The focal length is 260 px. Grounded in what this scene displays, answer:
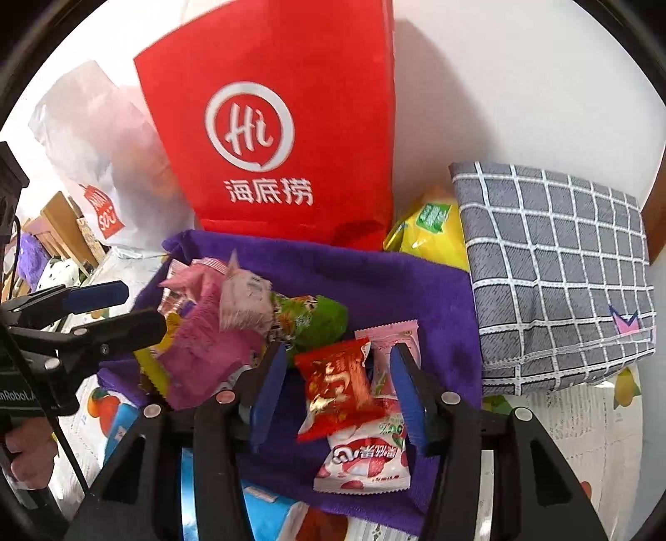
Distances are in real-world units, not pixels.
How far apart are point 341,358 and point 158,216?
0.943ft

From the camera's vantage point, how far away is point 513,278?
0.601ft

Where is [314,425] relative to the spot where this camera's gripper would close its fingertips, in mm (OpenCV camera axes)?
(-15, 49, 9)

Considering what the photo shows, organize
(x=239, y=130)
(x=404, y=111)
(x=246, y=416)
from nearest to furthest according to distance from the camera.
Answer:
(x=246, y=416), (x=239, y=130), (x=404, y=111)

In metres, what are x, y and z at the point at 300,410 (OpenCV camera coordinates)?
(-0.028, 0.097, 0.178)

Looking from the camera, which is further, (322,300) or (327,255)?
(327,255)

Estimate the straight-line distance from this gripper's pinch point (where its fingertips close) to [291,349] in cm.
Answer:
6.6

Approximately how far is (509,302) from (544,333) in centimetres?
4.7

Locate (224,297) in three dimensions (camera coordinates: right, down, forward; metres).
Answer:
(-0.082, 0.010, 0.173)

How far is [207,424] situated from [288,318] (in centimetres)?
12.4

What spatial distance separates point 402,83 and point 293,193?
0.176 metres

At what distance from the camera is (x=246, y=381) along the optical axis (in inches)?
3.29

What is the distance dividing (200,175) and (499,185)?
1.017 ft

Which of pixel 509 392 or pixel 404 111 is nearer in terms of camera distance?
pixel 509 392

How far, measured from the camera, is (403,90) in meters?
0.217

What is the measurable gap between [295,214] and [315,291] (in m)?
0.077

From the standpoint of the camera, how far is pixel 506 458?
0.164 feet

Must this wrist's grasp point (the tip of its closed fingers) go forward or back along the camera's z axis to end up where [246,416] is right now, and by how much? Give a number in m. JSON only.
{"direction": "back", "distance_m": 0.061}

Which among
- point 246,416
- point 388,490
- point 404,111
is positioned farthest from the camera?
point 404,111

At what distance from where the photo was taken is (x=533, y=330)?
0.164m

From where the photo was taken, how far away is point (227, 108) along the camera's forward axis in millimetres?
158

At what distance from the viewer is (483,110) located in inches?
8.12

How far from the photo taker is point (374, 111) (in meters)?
0.148

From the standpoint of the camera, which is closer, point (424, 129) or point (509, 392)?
point (509, 392)

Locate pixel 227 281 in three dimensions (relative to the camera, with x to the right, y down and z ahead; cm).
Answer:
(-8.1, -0.1, 17.5)

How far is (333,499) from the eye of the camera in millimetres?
122

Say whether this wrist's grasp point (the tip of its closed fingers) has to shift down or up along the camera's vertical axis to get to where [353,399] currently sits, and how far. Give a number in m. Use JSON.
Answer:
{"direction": "down", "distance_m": 0.032}
